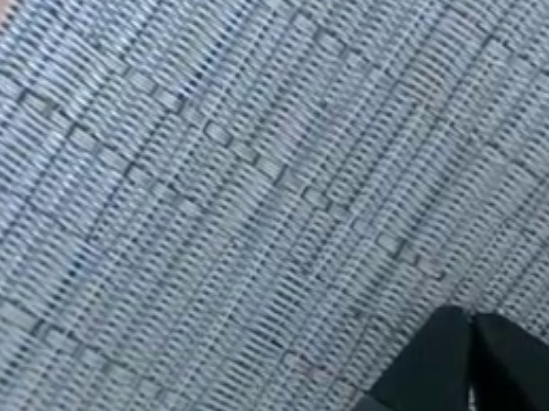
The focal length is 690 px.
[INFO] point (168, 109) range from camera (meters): 0.090
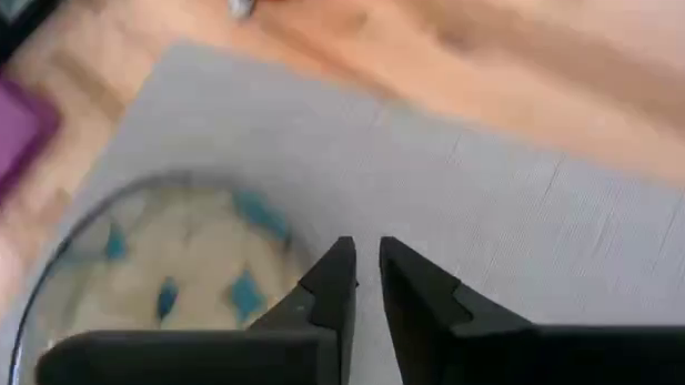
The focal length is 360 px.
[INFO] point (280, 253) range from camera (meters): 0.218
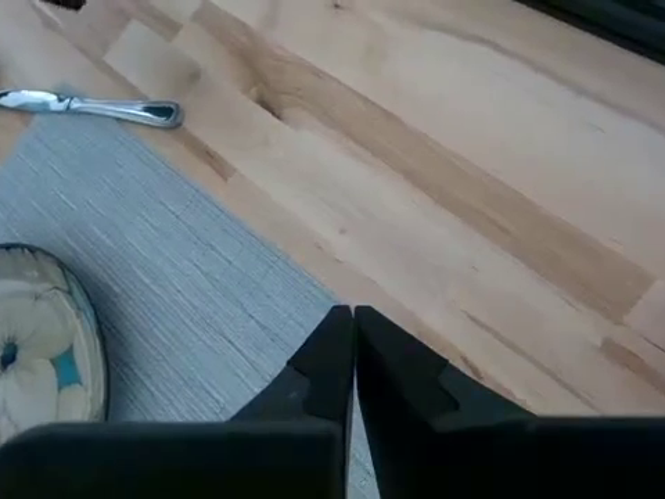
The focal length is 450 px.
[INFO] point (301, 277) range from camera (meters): 0.276
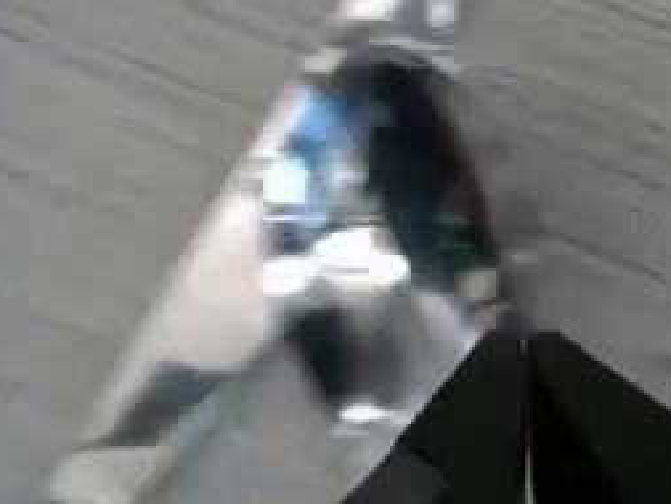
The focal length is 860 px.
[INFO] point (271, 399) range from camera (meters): 0.139
